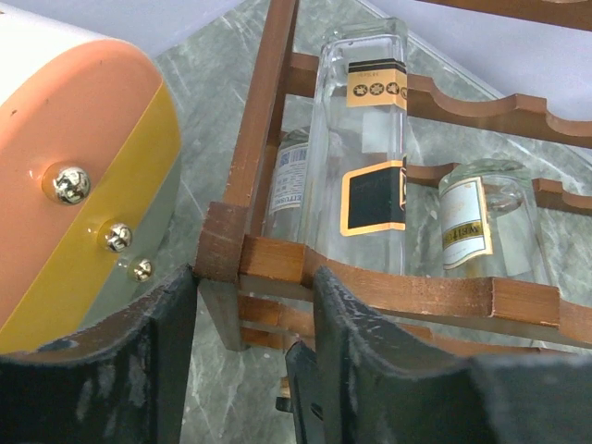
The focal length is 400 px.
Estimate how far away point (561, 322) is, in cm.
15.0
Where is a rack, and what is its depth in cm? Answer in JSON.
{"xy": [250, 264], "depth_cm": 14.5}
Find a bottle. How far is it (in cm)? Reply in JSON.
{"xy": [351, 230], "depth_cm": 22.2}
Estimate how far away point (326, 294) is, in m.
0.115
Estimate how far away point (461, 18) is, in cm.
53.4
